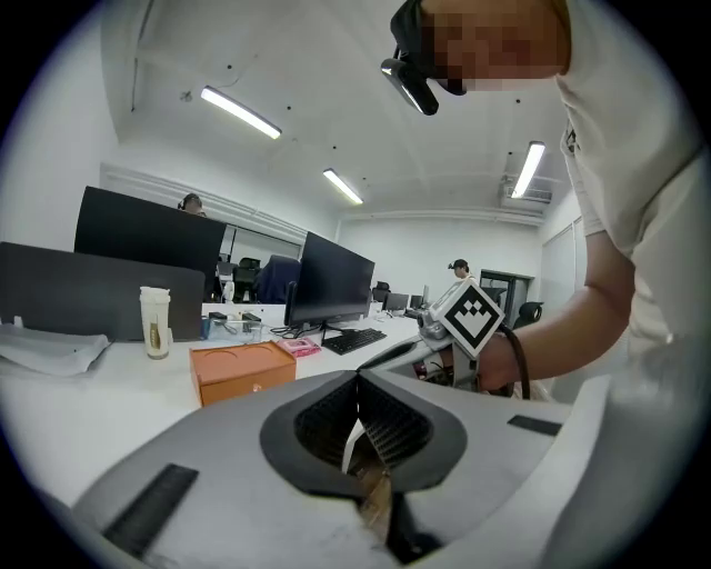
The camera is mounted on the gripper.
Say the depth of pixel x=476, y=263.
Maybe 314 cm.

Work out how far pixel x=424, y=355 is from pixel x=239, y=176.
Roughly 422 cm.

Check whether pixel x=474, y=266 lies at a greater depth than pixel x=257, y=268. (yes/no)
Yes

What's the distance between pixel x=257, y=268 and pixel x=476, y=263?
Just about 430 cm.

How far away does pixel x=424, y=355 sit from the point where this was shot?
The camera is 18 cm from pixel x=424, y=355.

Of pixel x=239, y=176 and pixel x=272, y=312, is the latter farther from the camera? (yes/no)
No

